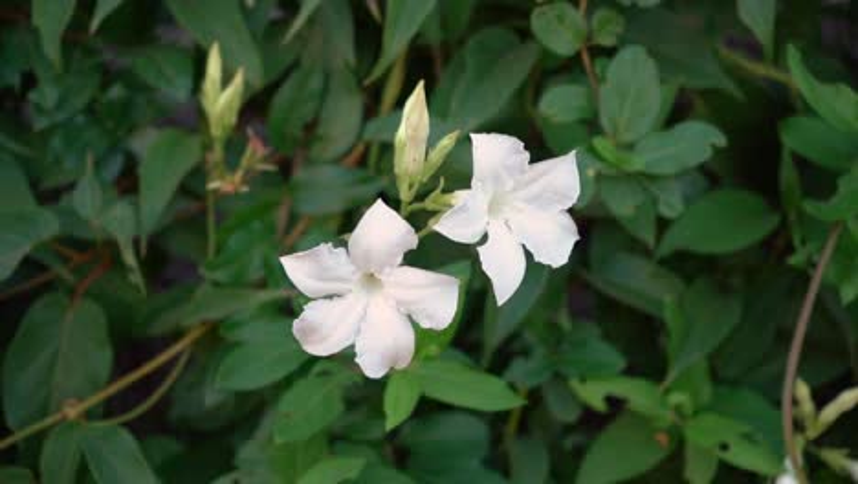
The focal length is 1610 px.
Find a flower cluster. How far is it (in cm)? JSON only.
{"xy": [384, 239], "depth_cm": 43.1}
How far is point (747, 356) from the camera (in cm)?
61.0
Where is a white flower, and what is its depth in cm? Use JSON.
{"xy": [369, 294], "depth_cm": 44.5}
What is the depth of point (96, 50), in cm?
59.4
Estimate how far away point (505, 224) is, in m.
0.450
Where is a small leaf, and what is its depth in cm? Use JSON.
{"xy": [721, 224], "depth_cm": 57.7}
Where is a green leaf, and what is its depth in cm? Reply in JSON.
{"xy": [211, 307], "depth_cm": 55.3}
